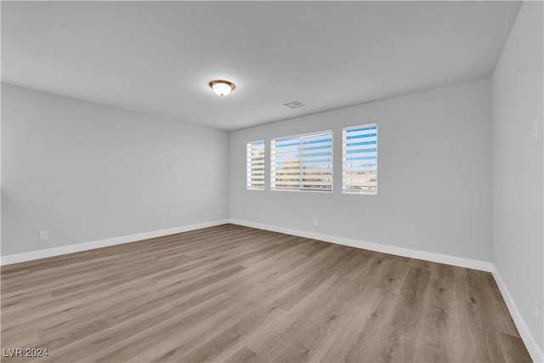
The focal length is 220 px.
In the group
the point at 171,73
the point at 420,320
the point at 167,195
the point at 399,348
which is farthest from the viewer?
the point at 167,195

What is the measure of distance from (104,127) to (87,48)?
2.11 m

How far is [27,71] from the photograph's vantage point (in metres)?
2.80

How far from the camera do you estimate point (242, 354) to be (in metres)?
1.50

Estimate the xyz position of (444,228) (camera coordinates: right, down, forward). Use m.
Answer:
(2.47, 0.67, 3.20)

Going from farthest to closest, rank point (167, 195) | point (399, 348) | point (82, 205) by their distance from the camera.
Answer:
1. point (167, 195)
2. point (82, 205)
3. point (399, 348)

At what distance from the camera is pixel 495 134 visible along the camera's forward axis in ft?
8.82

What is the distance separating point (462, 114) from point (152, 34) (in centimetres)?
391

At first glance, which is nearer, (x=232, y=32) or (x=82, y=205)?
(x=232, y=32)

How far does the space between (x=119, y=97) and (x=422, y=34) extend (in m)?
4.24

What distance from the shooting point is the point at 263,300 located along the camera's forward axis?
219 cm

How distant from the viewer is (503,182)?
2342 mm

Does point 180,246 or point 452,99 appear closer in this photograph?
point 452,99

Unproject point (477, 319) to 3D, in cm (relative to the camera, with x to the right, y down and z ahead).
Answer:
(175, 117, 190)

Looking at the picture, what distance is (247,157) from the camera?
19.2 feet

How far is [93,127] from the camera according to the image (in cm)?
392

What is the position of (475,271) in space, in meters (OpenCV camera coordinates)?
(2.64, 1.17, 2.89)

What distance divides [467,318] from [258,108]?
397 cm

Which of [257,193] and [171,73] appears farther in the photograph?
[257,193]

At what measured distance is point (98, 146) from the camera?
13.1ft

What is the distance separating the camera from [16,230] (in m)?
3.22

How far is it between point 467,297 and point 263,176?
419 centimetres

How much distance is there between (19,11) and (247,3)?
1860mm
